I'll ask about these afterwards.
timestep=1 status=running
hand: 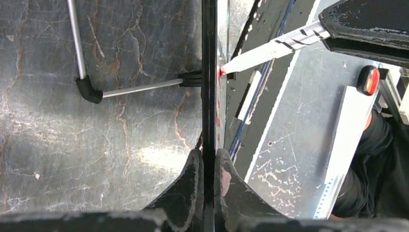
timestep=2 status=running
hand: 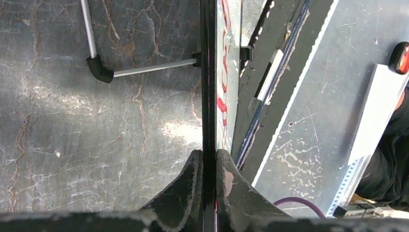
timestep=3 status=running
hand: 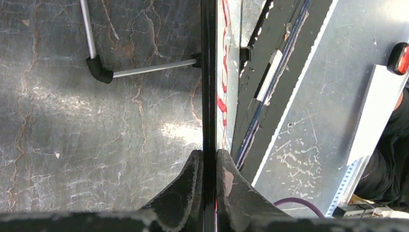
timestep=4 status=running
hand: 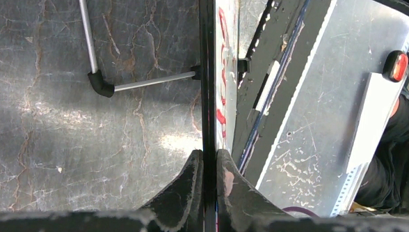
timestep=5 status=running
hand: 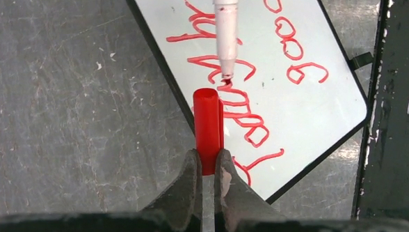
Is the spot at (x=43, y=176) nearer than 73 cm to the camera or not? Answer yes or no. yes
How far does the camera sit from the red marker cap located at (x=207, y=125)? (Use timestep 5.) Somewhere near 13.1 cm.
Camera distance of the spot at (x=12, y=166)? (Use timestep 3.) Maybe 23.4 cm.
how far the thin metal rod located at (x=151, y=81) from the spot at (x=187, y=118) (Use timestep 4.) I get 6.5 cm.
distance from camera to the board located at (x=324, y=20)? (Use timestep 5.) I'd say 32.8 cm.
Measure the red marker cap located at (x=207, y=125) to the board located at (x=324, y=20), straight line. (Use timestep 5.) Looks like 26.1 cm.
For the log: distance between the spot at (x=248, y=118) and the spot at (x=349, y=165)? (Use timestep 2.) About 41.1 cm, straight-line.
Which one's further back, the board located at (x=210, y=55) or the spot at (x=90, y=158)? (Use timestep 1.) I'd go with the spot at (x=90, y=158).
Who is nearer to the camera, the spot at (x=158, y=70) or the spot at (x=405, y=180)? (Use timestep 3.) The spot at (x=158, y=70).
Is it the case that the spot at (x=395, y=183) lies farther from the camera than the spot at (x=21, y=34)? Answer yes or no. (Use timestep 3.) yes
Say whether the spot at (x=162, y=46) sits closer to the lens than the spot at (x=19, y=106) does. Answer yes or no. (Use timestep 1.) no
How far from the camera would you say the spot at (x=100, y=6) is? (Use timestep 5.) I'd say 40.6 cm.
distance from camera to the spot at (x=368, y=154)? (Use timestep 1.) The camera is 102.4 cm from the spot at (x=368, y=154).
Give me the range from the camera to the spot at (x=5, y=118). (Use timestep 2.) About 22.2 cm.
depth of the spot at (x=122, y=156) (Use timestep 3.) Looks like 29.3 cm.
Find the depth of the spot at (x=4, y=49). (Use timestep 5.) Roughly 44.5 cm from the viewpoint.
